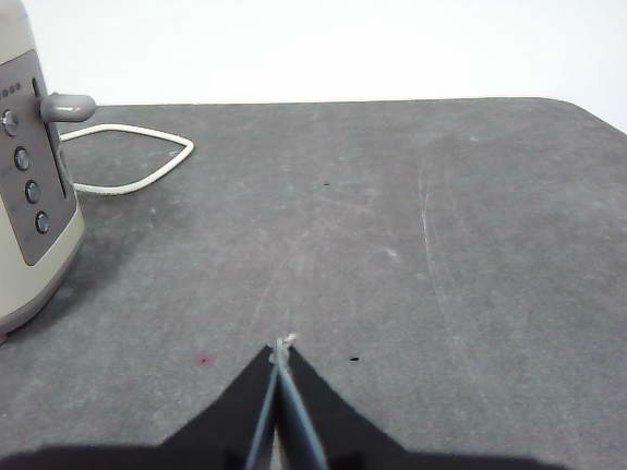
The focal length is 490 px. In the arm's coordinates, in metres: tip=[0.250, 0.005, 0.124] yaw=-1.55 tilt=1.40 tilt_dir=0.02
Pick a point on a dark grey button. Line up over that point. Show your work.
Dark grey button: pixel (22, 158)
Spot straight below the gripper: below the image
Offset right in the image ≈ -0.150 m
Offset up in the image ≈ 0.171 m
Image right, in the arm's axes = (cos(yaw), sin(yaw)) = (cos(-1.55), sin(-1.55)) = (0.021, -1.000)
Image up, in the arm's axes = (-sin(yaw), cos(yaw)) = (1.000, 0.021)
Move = offset right * image right + offset up * image up = -0.150 * (0.021, -1.000) + 0.171 * (1.000, 0.021) = (0.168, 0.154) m
New position = tip + move = (0.250, 0.005) + (0.168, 0.154) = (0.418, 0.159) m
Length of the move = sqrt(0.168^2 + 0.154^2) = 0.228 m
Lined up before moving (within 0.02 m)? 0.228 >= 0.02, so no
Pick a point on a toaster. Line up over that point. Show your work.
Toaster: pixel (8, 224)
Spot straight below the gripper: below the image
Offset right in the image ≈ -0.153 m
Offset up in the image ≈ 0.143 m
Image right, in the arm's axes = (cos(yaw), sin(yaw)) = (cos(-1.55), sin(-1.55)) = (0.021, -1.000)
Image up, in the arm's axes = (-sin(yaw), cos(yaw)) = (1.000, 0.021)
Move = offset right * image right + offset up * image up = -0.153 * (0.021, -1.000) + 0.143 * (1.000, 0.021) = (0.140, 0.156) m
New position = tip + move = (0.250, 0.005) + (0.140, 0.156) = (0.390, 0.161) m
Length of the move = sqrt(0.140^2 + 0.156^2) = 0.210 m
Lined up before moving (within 0.02 m)? 0.210 >= 0.02, so no
